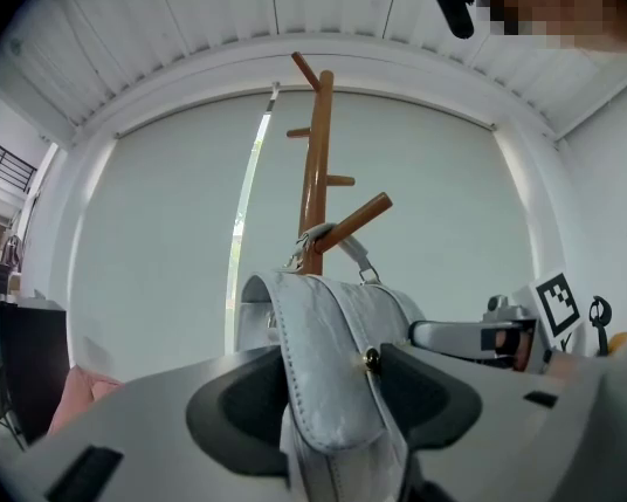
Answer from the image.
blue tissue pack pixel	Not in this picture
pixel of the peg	355,220
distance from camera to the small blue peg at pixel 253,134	Not in the image
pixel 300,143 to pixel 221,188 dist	44.7 cm
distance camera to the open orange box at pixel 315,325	Open orange box not visible
